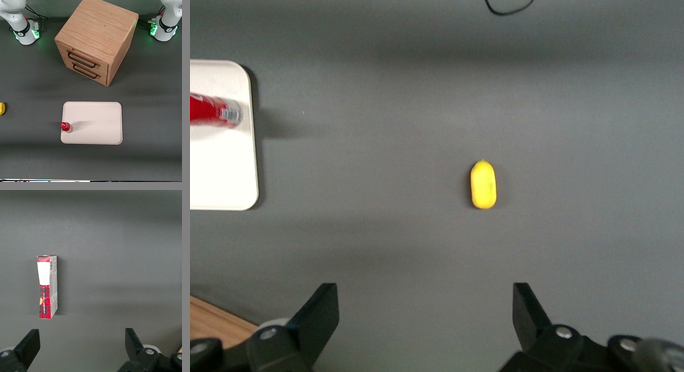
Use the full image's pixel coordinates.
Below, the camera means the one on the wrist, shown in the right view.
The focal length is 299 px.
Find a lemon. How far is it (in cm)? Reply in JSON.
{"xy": [482, 184], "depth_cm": 52.0}
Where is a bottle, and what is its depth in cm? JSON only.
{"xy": [213, 111], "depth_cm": 47.0}
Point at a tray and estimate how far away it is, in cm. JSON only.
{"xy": [224, 170], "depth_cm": 55.5}
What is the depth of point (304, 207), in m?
0.569
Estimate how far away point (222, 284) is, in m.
0.590
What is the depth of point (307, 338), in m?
0.110
